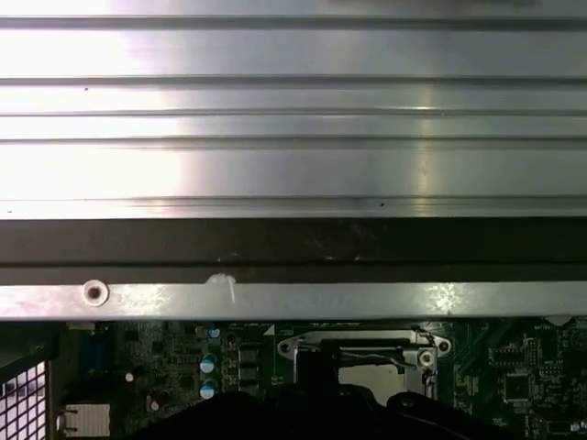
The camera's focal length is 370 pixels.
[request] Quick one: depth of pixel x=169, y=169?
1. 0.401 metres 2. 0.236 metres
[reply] 2
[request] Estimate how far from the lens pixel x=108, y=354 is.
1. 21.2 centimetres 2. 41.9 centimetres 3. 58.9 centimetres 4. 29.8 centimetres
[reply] 1
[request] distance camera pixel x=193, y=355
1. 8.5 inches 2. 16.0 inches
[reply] 1
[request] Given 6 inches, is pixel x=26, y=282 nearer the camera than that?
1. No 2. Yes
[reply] 2
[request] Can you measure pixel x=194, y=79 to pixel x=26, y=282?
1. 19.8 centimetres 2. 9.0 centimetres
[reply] 1
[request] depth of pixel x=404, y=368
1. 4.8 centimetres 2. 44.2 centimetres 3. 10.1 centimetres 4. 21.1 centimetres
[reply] 4
